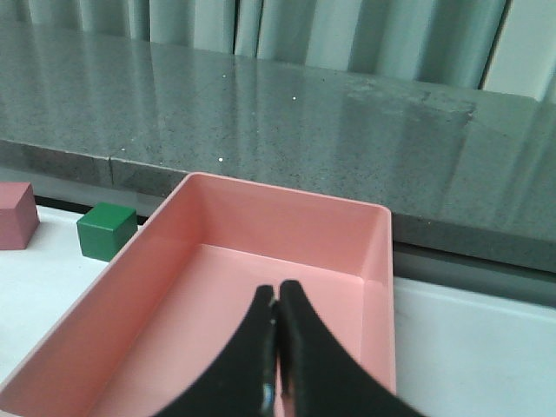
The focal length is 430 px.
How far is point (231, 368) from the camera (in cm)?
7.4
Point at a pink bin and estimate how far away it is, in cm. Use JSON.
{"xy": [168, 301], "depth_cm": 45.9}
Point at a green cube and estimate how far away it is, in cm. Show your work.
Location: (105, 229)
Opposite edges: (100, 259), (111, 204)
Span in pixels = sqrt((111 - 100)^2 + (259 - 204)^2) = 56 px
Actual span: about 6.6 cm
Depth = focal length * actual span / span in pixels = 430 * 6.6 / 56 = 50.7 cm
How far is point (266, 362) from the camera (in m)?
0.08
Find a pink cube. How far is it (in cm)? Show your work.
Location: (18, 208)
Opposite edges: (19, 182), (19, 248)
Span in pixels = 248 - 182 = 66 px
Actual span: about 8.1 cm
Depth = focal length * actual span / span in pixels = 430 * 8.1 / 66 = 52.8 cm
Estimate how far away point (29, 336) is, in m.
0.41
